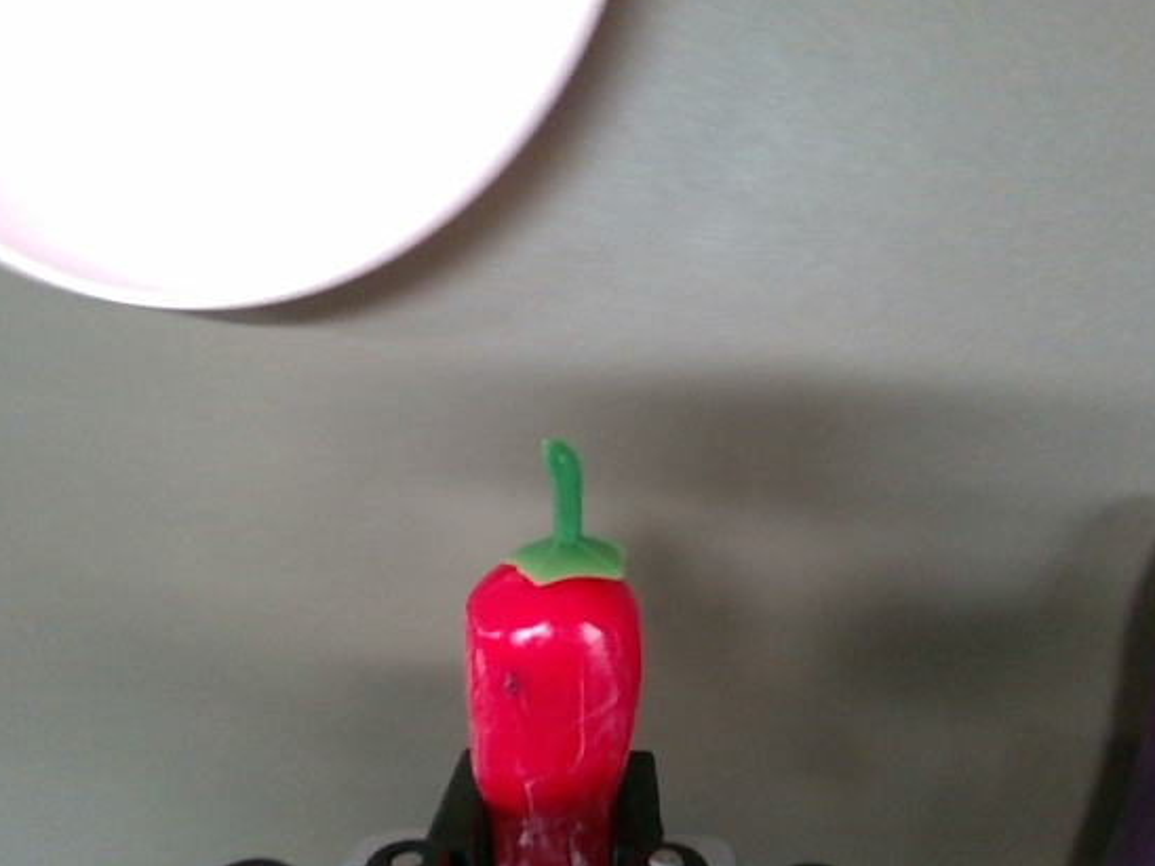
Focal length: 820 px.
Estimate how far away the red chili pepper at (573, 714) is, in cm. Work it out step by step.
Physical span: about 2.6 cm
Edges: (468, 714), (637, 714)
Span in the image = 637 - 468 = 169 px
Distance from the camera = focal length * physical span / span in the image = 820 * 2.6 / 169 = 12.6 cm
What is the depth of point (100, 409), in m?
0.21
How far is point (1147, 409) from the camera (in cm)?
18.2
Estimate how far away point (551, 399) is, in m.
0.20
